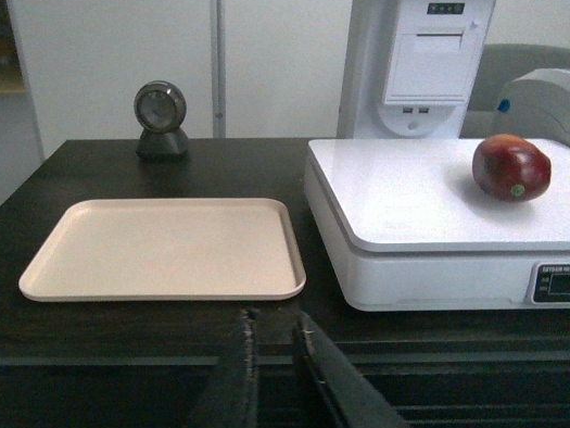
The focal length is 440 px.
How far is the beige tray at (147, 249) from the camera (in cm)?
51.8
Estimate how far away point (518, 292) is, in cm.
39.7
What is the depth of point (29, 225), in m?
0.60
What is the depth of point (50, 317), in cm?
43.5
